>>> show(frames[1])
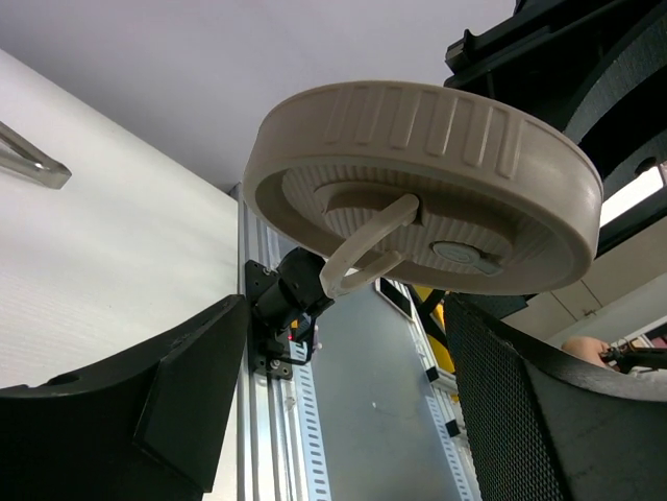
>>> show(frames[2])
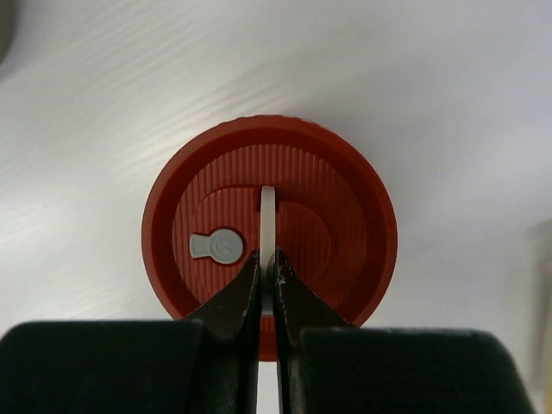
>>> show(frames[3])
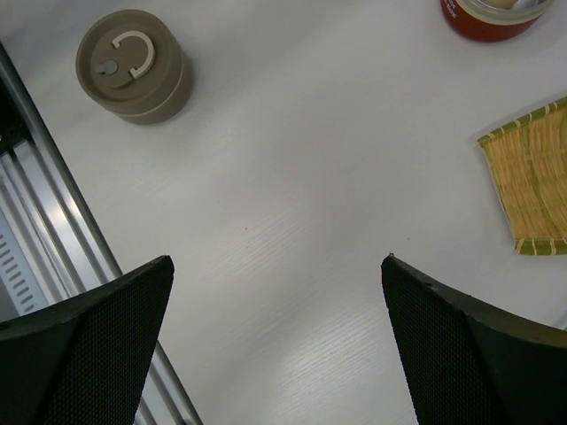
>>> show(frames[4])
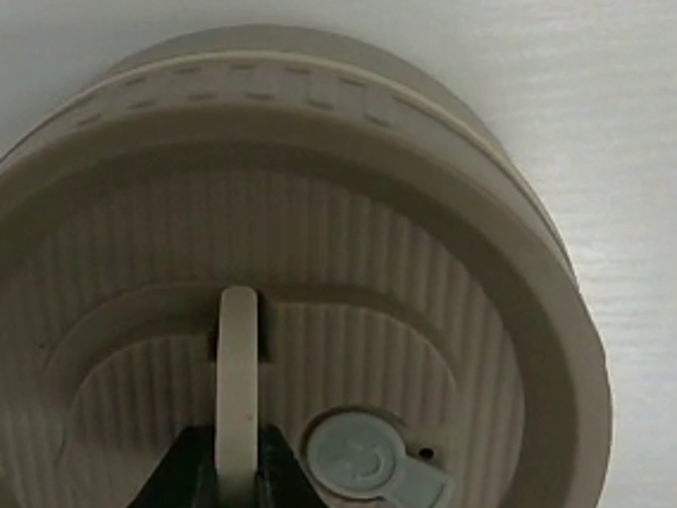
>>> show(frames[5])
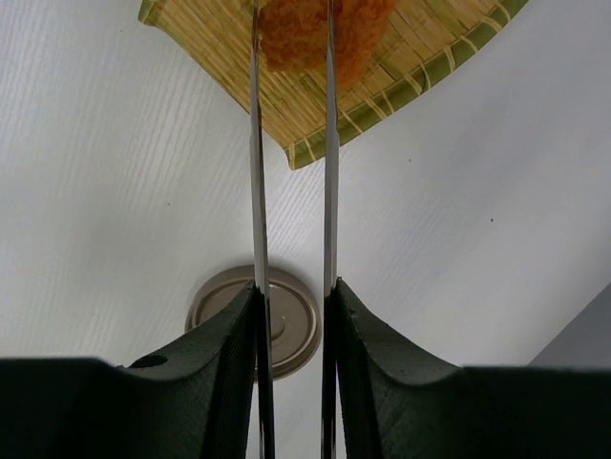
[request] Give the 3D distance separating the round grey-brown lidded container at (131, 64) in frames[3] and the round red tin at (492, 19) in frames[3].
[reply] 0.386 metres
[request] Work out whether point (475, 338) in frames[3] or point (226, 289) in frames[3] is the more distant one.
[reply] point (226, 289) in frames[3]
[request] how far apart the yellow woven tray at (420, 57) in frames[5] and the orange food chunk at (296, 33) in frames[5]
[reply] 0.086 metres
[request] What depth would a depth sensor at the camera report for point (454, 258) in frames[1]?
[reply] 0.145 metres
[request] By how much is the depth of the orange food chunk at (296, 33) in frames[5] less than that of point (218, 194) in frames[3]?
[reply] 0.227 metres
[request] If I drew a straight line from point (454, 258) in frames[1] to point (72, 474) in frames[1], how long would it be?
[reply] 0.121 metres
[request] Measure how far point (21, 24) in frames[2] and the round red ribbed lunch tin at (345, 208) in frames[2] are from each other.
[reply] 0.212 metres
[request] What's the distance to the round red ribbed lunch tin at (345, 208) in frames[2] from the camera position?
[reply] 0.149 metres
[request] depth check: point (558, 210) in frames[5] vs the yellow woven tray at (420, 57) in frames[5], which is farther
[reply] point (558, 210) in frames[5]
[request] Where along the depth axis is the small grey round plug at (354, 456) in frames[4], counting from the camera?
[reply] 0.143 metres
